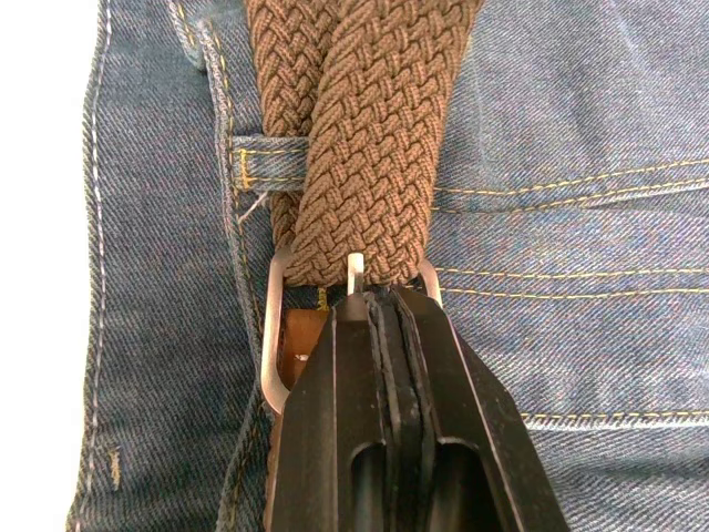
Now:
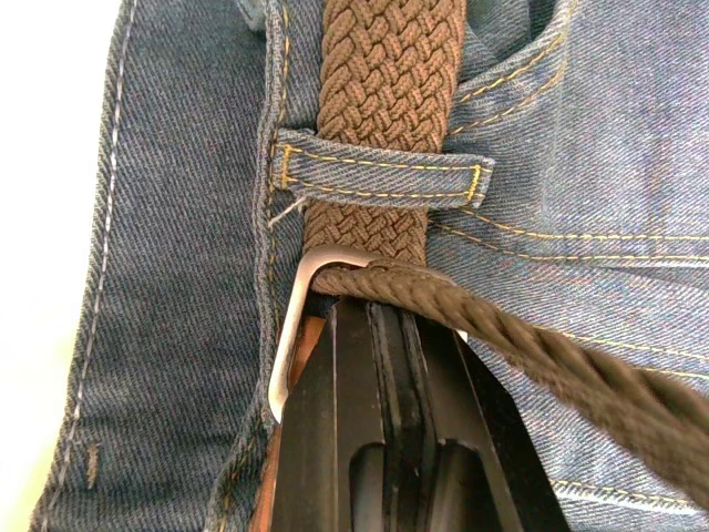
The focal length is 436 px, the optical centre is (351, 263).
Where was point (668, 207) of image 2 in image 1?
[606, 148]
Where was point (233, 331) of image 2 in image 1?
[225, 326]
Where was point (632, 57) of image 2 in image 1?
[537, 34]
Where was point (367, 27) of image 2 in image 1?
[288, 42]
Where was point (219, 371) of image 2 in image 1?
[218, 364]
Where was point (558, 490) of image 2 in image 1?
[569, 426]
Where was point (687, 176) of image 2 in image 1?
[615, 119]
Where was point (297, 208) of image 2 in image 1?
[261, 204]
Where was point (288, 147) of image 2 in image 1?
[243, 151]
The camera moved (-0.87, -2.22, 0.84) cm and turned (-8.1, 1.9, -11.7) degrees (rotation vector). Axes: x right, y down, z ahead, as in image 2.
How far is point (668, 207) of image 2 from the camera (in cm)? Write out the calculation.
Match in image 1: (606, 148)
Lens distortion: too large to triangulate
Depth ≈ 12.4 cm
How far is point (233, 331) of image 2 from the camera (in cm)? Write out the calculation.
Match in image 1: (225, 326)
Lens distortion: small
Without the rotation = (225, 326) rotated by (8.1, -1.9, 11.7) degrees = (206, 236)
Parallax in y = 236 - 331 = -95 px
Pixels from centre = 236 - 263 = -27 px
Depth = (focal length * move down - pixels from centre * move ahead) / parallax = (436 * (-2.22) - (-27) * 0.84) / (-95) = (-967.92 - (-22.68)) / (-95) = -945.24 / (-95) = 9.9 cm
